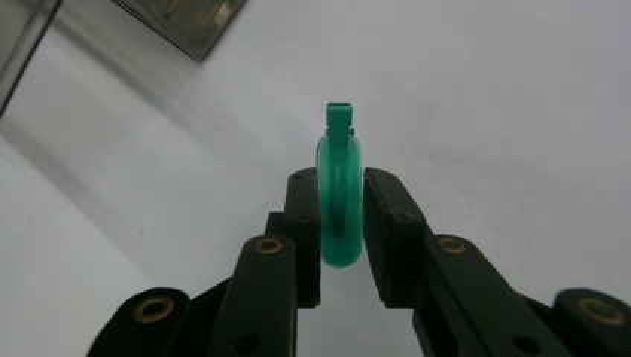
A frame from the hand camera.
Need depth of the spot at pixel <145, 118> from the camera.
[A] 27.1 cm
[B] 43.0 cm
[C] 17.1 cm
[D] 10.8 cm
C
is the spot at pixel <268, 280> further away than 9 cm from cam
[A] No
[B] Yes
A
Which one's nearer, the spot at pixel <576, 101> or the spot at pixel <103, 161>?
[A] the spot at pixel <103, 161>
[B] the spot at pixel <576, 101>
B
